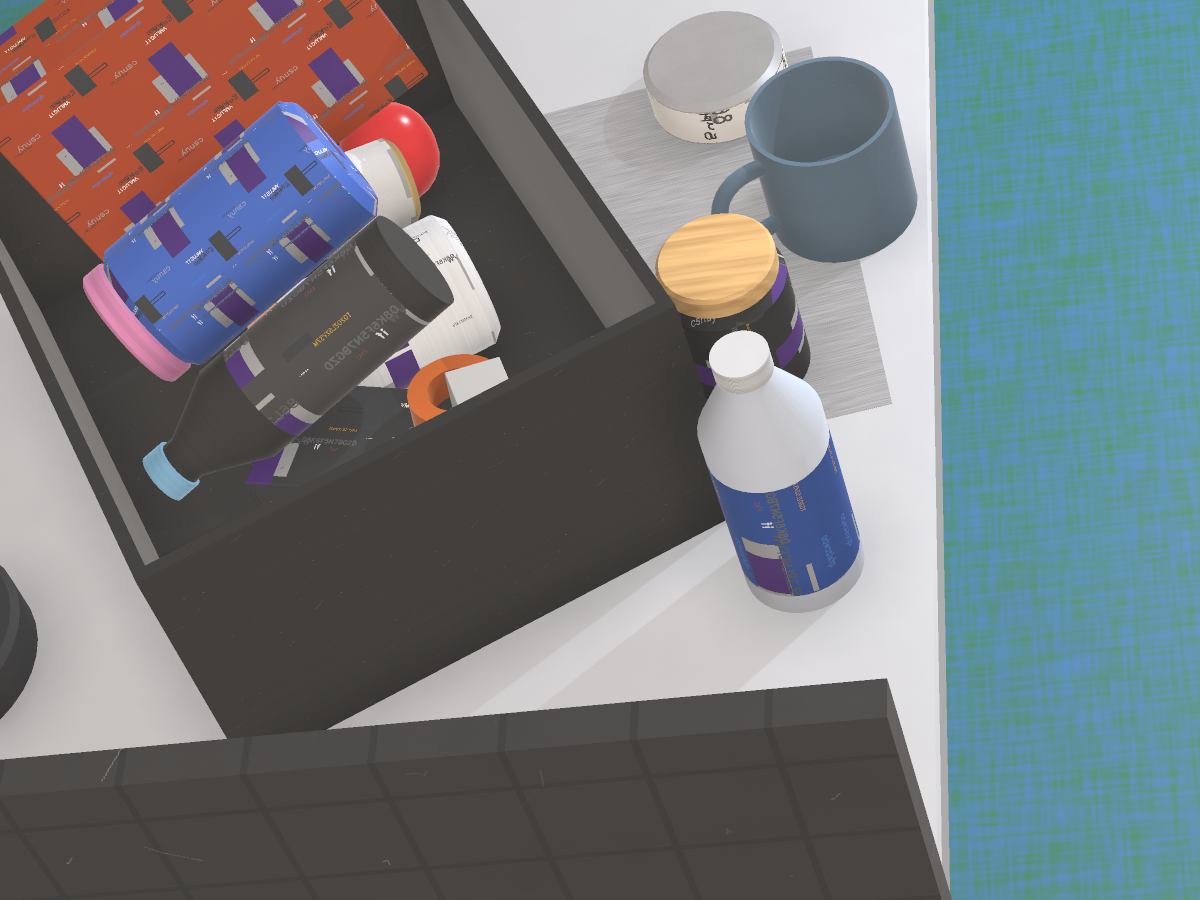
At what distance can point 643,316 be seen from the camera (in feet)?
5.210

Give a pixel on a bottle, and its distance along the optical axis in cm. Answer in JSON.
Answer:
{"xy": [303, 356], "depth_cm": 165.9}

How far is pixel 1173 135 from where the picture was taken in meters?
2.817

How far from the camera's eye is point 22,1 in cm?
332.1

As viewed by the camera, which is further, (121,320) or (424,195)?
(424,195)

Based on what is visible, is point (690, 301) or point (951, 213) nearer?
point (690, 301)

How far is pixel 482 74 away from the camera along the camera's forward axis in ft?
5.861

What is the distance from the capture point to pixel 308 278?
1.673 metres

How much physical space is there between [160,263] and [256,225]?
0.055 meters

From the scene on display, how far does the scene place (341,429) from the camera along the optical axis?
171.3 centimetres

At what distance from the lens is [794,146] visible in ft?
6.051

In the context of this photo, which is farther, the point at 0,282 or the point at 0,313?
the point at 0,313

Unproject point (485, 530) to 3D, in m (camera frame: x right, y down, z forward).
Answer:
(-0.059, 0.041, 1.638)

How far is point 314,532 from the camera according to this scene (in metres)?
1.586

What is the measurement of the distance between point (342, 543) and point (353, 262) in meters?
0.154

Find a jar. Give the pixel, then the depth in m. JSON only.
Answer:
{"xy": [732, 290], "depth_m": 1.687}

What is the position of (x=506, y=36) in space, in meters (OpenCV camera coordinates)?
(-0.059, -0.260, 2.000)

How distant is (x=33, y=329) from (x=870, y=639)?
18.61 inches

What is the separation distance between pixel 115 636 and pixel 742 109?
478mm
